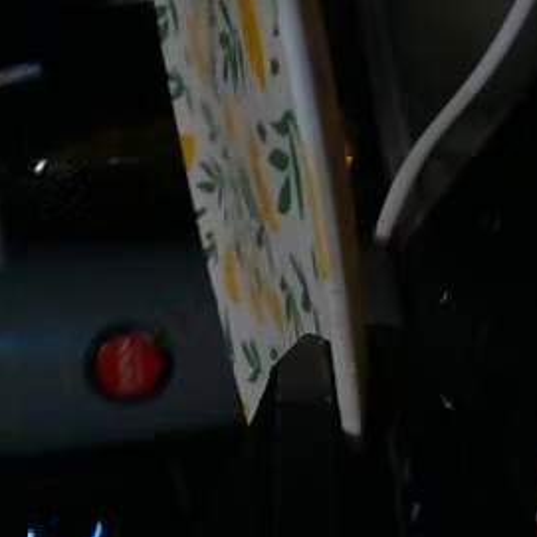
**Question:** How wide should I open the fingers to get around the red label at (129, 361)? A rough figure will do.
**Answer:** About 0.04 metres

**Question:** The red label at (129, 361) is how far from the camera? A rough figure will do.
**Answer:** About 0.43 metres

